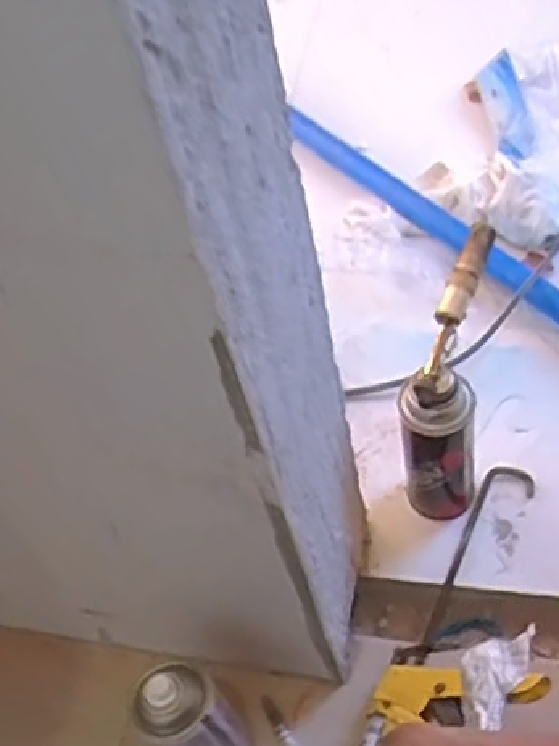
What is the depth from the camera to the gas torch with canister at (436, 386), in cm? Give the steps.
Edge pixels: (472, 227), (451, 521)
Actual size parallel to the image plane ≈ 26.6 cm
Size in the image = √((472 - 451)² + (521 - 227)²) = 295 px
Focal length ≈ 940 px
Distance = focal length · actual size / size in the image = 940 · 26.6 / 295 = 84.8 cm
